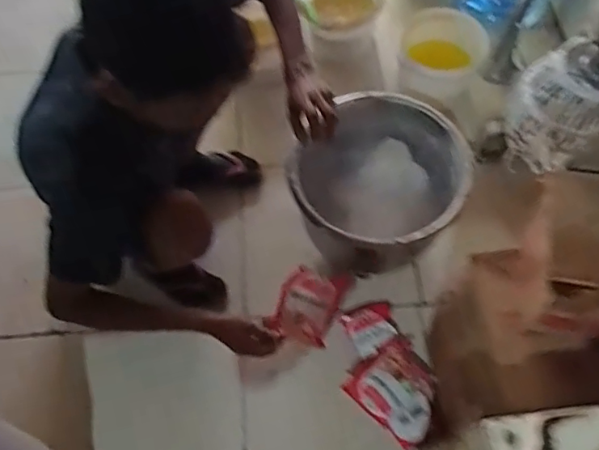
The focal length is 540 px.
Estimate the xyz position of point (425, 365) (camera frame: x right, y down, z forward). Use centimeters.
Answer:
(26.1, 29.1, 111.2)

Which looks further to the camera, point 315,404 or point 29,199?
point 29,199

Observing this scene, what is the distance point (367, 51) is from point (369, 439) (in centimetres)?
100.1

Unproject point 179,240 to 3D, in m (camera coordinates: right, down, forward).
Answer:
(-0.197, 0.026, 0.878)

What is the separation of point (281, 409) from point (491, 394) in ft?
1.63

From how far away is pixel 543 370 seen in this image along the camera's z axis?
0.76m

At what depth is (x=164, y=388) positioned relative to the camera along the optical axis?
1169mm

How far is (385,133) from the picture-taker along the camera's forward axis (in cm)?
117.7

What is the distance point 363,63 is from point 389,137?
0.41 m

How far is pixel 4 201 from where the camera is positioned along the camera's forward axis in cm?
143.1

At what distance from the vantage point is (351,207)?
1.08 meters

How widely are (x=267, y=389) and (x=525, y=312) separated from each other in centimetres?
60.7

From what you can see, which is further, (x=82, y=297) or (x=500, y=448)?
(x=82, y=297)

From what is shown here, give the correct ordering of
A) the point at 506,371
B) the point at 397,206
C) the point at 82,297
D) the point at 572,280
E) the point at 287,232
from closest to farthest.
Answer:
the point at 572,280, the point at 506,371, the point at 82,297, the point at 397,206, the point at 287,232

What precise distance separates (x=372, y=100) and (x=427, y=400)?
24.40 inches

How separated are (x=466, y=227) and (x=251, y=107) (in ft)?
2.50

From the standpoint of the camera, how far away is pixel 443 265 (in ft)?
4.04

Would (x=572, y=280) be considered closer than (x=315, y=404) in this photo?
Yes

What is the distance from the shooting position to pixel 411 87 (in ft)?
4.62

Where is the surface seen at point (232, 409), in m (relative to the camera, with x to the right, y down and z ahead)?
(-0.144, 0.397, 1.148)

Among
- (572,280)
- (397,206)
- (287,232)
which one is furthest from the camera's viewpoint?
(287,232)

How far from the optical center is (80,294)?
91.6 cm

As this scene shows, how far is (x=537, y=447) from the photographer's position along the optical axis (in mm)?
586
